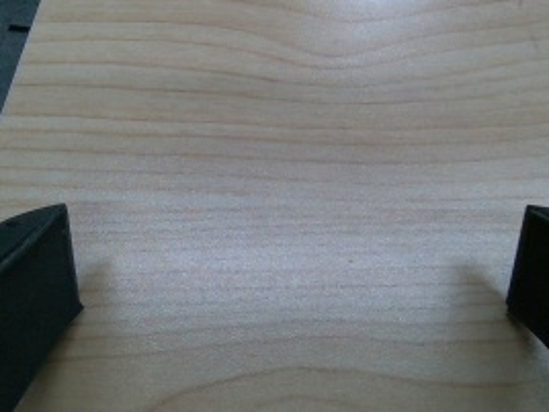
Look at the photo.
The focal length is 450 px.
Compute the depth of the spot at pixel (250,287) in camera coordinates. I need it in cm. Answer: 9.9 cm
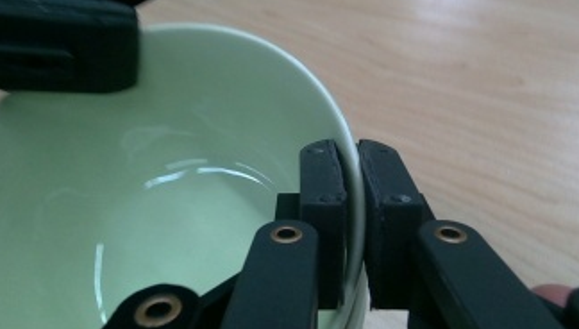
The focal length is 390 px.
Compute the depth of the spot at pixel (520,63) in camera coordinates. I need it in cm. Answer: 27.5 cm
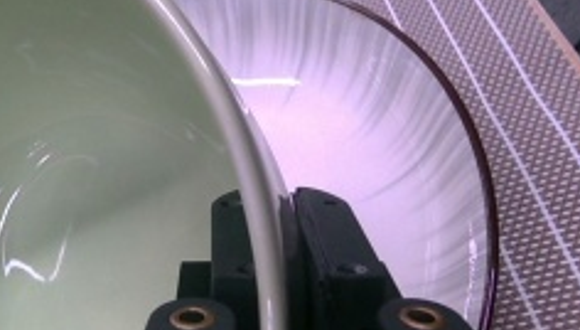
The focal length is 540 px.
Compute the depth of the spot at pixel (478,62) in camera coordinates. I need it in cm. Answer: 17.4 cm
